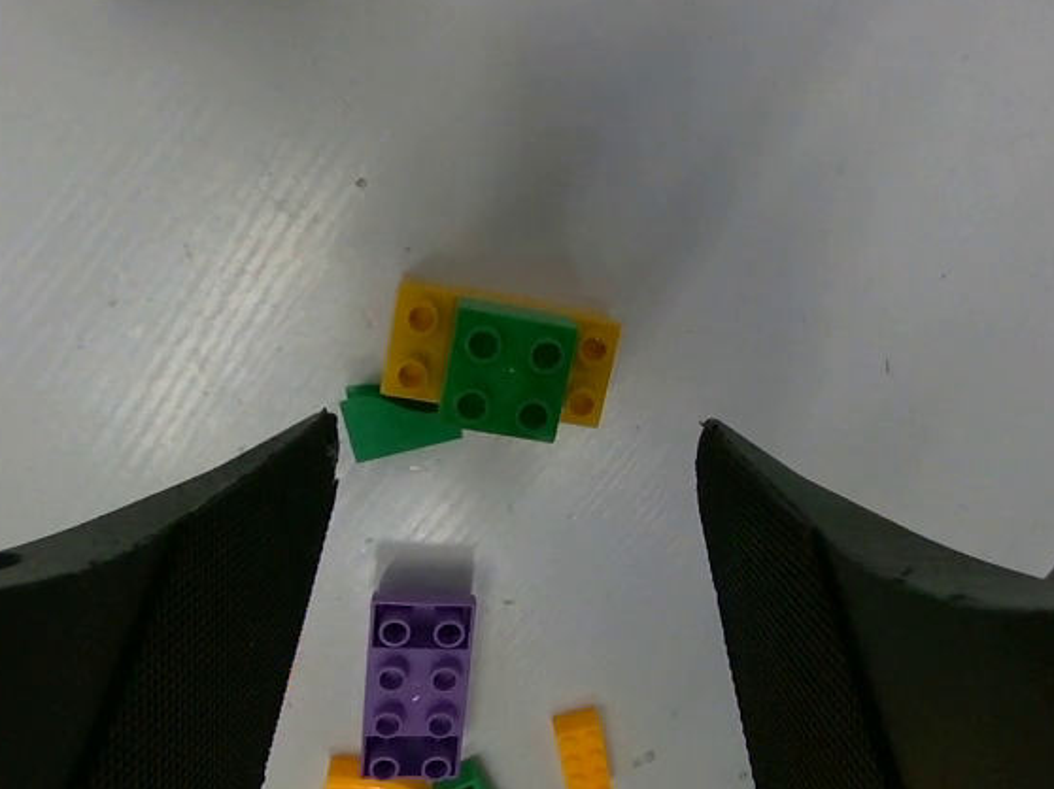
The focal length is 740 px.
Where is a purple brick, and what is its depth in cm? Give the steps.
Pixel: (418, 672)
Edges: (366, 682), (468, 690)
Apparent size = √((468 - 366)² + (690 - 682)²) = 102 px
True size ≈ 3.1 cm
Depth = focal length × true size / apparent size = 740 × 3.1 / 102 = 22.5 cm
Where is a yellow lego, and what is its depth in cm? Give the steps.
Pixel: (577, 729)
Edges: (559, 756), (606, 747)
Apparent size = √((606 - 559)² + (756 - 747)²) = 48 px
True size ≈ 1.6 cm
Depth = focal length × true size / apparent size = 740 × 1.6 / 48 = 24.7 cm
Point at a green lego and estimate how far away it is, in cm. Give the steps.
Pixel: (510, 355)
Edges: (496, 434), (520, 308)
Apparent size = √((520 - 496)² + (434 - 308)²) = 128 px
True size ≈ 3.3 cm
Depth = focal length × true size / apparent size = 740 × 3.3 / 128 = 19.1 cm
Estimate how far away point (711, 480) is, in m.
0.137
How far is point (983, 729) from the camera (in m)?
0.056
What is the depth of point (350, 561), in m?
0.235
